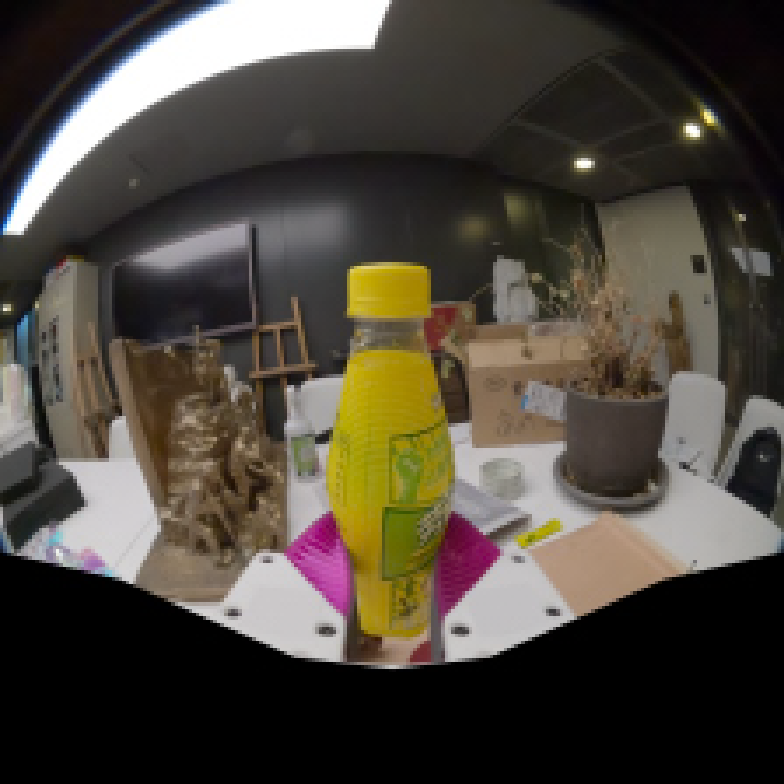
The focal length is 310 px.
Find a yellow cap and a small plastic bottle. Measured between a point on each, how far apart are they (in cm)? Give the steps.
Yellow cap: pixel (372, 288), depth ≈ 9.6 cm
Small plastic bottle: pixel (299, 432), depth ≈ 66.5 cm
Offset in the image plane ≈ 24.0 cm
Depth offset = 66.5 - 9.6 = 56.9 cm
Distance = √(offset in the image plane² + depth offset²) = √(24.0² + 56.9²) = 61.8 cm
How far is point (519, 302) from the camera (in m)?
2.082
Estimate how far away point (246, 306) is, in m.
2.067
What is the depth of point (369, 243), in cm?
226.7
